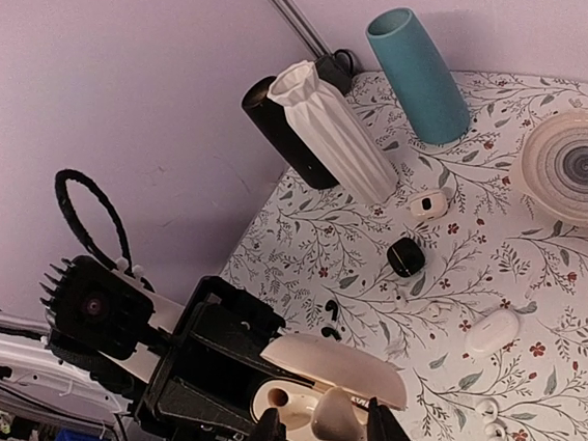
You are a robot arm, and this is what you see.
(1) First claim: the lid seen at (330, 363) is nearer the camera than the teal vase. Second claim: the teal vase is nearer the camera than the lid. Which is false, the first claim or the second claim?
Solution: the second claim
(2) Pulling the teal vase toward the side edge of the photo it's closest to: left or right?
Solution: right
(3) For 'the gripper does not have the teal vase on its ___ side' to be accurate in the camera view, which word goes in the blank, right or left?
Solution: left
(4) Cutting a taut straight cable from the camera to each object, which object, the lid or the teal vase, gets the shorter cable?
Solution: the lid
